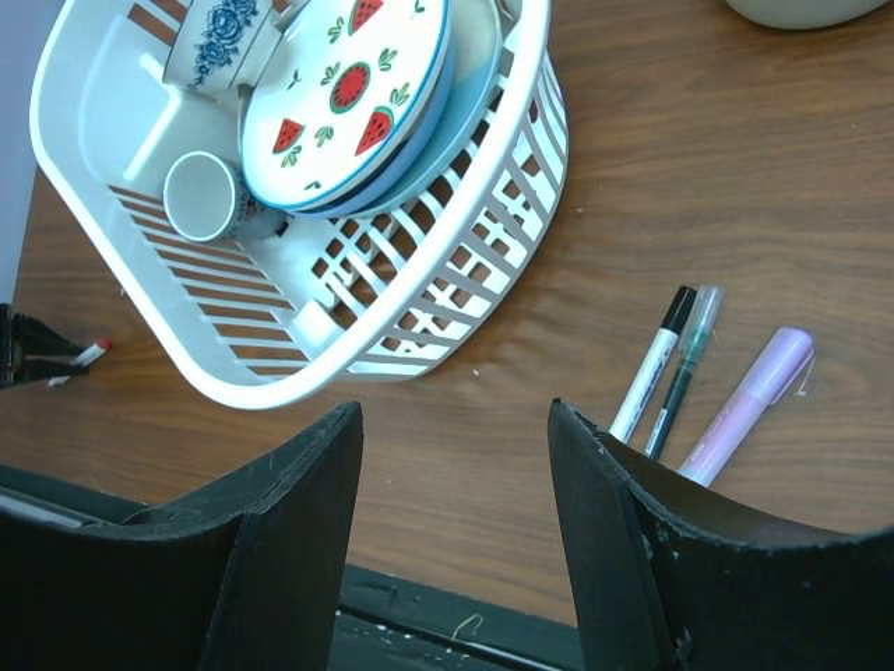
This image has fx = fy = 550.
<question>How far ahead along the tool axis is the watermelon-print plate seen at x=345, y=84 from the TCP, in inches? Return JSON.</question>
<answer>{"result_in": 12.5}</answer>
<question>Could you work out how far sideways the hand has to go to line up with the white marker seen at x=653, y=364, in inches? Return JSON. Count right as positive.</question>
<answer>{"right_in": 4.9}</answer>
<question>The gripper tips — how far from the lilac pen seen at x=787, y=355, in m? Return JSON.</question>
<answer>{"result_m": 0.249}</answer>
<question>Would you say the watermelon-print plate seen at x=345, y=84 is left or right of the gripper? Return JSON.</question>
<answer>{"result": "left"}</answer>
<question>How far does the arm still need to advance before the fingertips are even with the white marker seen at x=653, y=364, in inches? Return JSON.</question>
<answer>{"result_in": 5.2}</answer>
